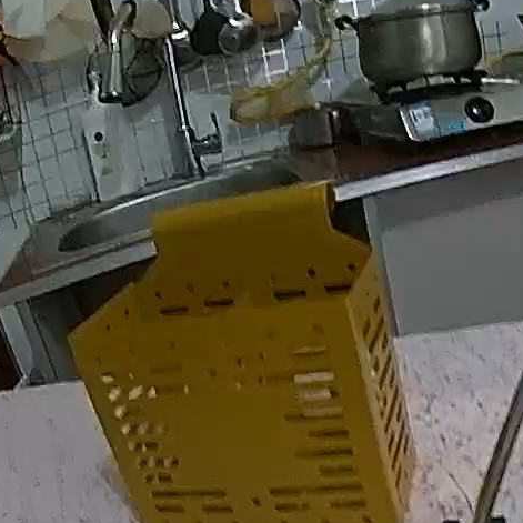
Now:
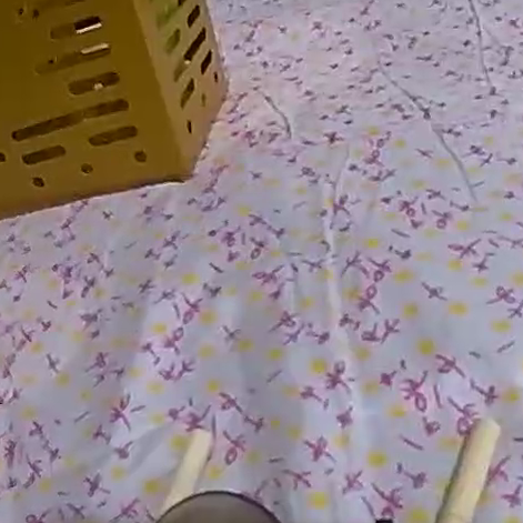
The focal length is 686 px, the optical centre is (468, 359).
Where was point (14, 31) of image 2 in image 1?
[281, 426]
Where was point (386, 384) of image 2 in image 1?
out of view
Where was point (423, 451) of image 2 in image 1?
out of view
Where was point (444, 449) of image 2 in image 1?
out of view
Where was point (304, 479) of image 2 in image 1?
out of view
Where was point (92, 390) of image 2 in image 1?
out of view
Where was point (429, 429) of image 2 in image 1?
out of view
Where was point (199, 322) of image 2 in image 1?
out of view
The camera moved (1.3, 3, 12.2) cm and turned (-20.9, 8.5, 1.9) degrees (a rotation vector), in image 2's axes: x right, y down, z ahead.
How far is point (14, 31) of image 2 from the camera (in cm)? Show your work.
Same point in image 1: (281, 426)
Lens distortion: too large to triangulate
Depth ≈ 16.6 cm
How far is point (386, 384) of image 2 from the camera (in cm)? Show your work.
Same point in image 1: out of view, so can't triangulate
Depth ≈ 15.1 cm
